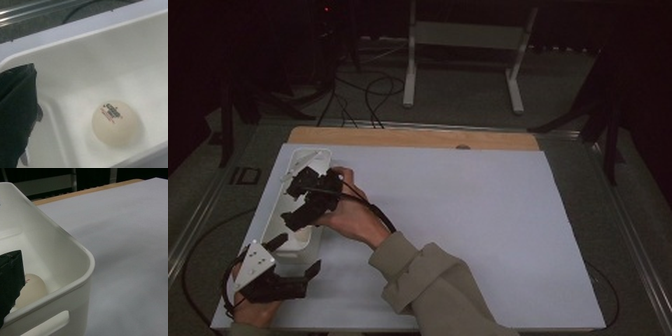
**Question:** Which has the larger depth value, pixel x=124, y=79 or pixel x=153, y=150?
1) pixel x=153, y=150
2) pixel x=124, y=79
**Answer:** 2)

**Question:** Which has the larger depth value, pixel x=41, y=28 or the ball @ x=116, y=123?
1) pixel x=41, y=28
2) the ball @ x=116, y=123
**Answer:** 1)

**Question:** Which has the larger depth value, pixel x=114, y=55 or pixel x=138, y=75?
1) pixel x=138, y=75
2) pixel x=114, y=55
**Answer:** 1)

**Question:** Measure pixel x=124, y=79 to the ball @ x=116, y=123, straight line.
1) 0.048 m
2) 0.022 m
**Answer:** 1)

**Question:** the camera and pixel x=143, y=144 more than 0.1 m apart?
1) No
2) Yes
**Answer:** 2)

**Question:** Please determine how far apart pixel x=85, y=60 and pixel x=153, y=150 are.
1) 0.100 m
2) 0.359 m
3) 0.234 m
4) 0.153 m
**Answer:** 1)

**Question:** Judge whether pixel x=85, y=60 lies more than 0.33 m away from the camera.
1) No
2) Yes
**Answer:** 1)

